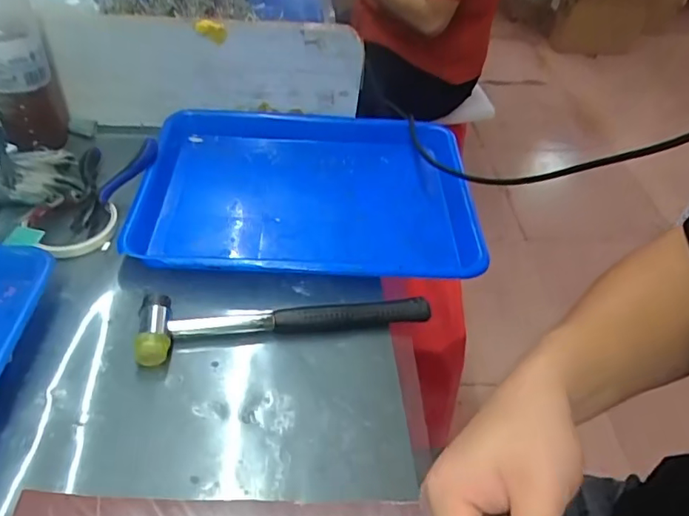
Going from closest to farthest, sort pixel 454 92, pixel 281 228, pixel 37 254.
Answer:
pixel 37 254 < pixel 281 228 < pixel 454 92

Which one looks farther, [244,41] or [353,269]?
[244,41]

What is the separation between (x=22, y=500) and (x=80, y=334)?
12.6 centimetres

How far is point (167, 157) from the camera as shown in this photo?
0.599m

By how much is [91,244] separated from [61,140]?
0.181 meters

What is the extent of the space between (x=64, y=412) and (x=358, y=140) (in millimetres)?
419

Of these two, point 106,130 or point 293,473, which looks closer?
point 293,473

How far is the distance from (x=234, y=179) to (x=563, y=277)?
1.239m

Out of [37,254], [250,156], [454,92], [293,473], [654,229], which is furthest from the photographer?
[654,229]

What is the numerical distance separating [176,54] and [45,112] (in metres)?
0.153

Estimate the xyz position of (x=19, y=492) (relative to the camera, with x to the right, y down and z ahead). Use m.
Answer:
(-0.205, 0.148, 0.339)

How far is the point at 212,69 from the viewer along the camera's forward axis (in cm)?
60.9

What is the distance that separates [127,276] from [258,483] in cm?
23.1

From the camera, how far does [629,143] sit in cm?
249.3

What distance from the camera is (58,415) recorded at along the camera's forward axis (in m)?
0.384

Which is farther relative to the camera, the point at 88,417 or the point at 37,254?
the point at 37,254

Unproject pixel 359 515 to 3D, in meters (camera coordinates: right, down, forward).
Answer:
(0.009, 0.168, 0.356)

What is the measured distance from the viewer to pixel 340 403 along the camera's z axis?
0.417 m

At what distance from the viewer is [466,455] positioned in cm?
29.4

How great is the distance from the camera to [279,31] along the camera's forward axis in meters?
0.573

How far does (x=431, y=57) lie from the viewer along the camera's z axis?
0.939 m

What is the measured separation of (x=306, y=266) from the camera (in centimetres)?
47.9

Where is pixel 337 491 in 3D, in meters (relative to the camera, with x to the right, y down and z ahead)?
(-0.005, 0.158, 0.370)
